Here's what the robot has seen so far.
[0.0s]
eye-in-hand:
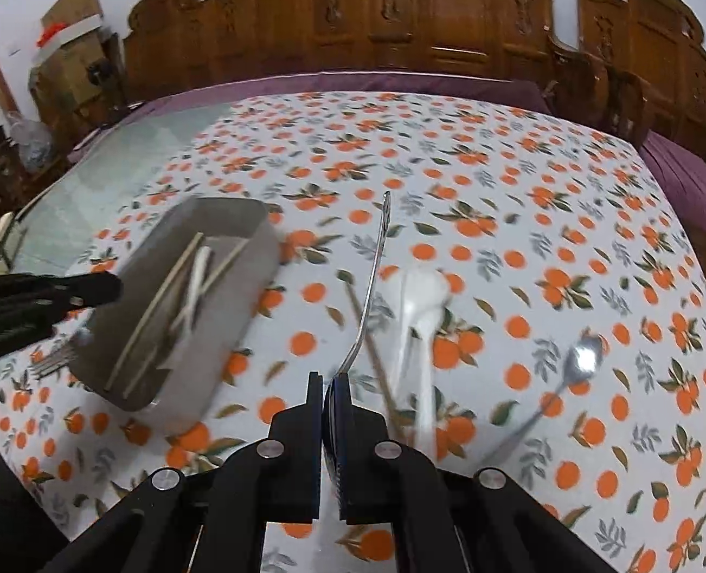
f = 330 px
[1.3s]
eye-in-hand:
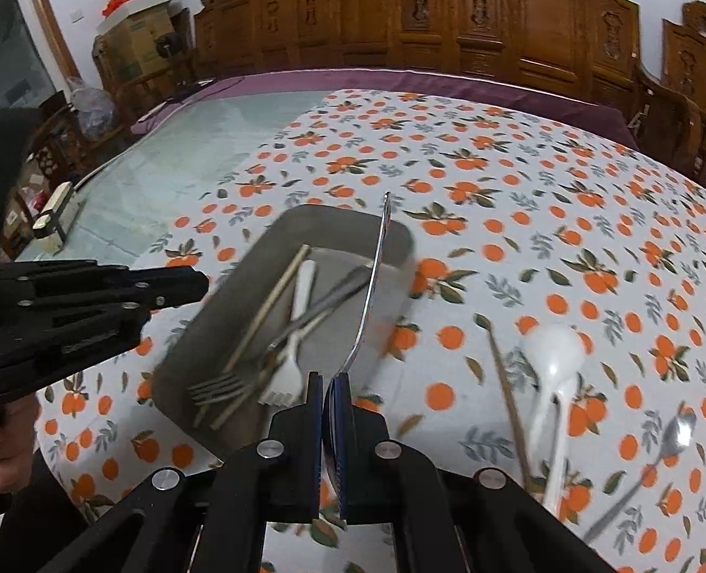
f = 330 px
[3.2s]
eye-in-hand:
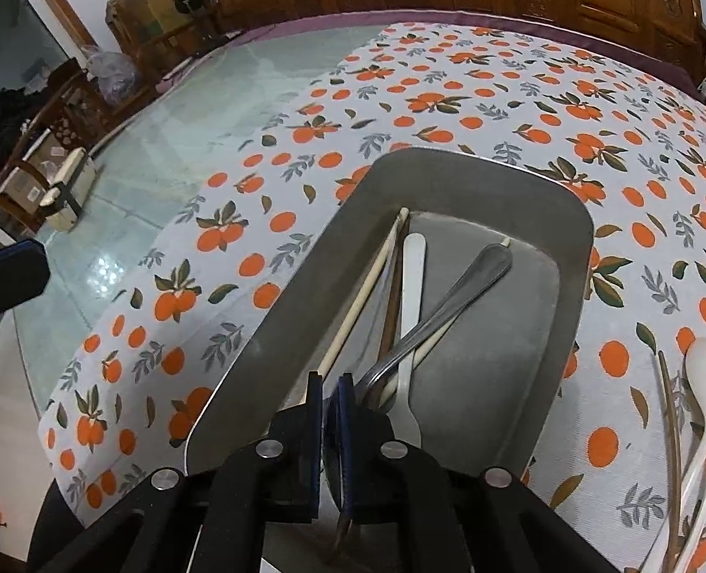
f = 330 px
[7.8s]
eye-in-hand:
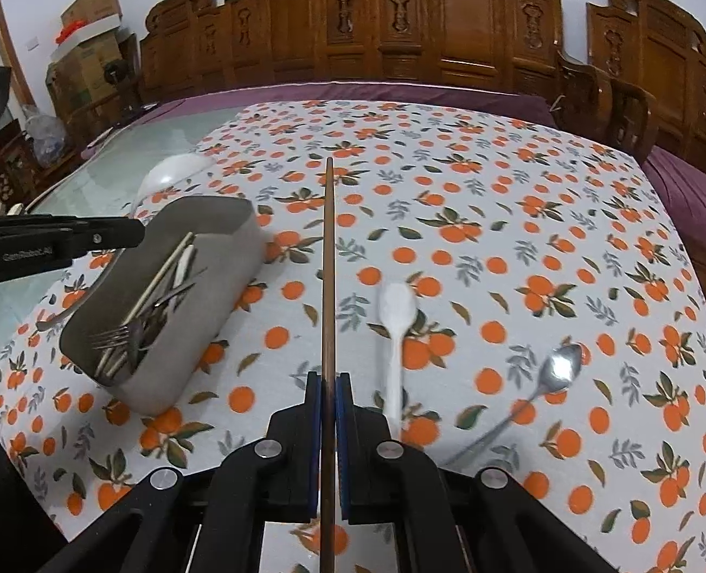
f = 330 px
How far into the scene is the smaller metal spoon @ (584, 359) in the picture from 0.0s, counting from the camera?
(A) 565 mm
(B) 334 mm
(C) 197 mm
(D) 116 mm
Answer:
(C)
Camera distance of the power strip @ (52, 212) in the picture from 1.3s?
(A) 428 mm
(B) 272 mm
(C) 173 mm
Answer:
(A)
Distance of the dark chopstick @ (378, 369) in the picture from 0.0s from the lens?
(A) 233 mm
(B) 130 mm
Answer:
(A)
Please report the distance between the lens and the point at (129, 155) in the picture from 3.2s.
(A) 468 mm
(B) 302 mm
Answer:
(A)
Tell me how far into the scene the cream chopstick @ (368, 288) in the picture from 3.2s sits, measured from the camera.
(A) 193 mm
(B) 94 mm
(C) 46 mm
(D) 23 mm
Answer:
(A)
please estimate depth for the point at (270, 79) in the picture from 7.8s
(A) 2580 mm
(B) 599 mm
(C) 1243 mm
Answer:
(C)
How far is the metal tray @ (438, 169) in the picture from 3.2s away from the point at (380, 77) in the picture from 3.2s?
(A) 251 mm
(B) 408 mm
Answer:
(A)
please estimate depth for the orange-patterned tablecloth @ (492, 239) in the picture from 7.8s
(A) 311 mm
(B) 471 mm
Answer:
(A)
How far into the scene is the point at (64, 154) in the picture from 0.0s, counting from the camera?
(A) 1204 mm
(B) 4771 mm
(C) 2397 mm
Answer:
(A)
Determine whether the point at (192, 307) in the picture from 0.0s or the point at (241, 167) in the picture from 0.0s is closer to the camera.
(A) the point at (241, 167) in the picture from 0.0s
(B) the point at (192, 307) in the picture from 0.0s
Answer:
(B)
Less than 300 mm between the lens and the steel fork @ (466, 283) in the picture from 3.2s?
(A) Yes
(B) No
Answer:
(A)
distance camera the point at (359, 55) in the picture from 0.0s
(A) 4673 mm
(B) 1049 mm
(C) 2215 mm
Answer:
(B)
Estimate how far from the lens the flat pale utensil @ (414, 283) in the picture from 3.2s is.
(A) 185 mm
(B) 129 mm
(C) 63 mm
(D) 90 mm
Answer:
(A)
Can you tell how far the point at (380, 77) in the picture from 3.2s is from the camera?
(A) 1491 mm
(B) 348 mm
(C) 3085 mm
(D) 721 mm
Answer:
(B)
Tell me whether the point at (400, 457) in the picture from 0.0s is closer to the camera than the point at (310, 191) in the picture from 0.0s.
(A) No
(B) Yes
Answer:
(B)
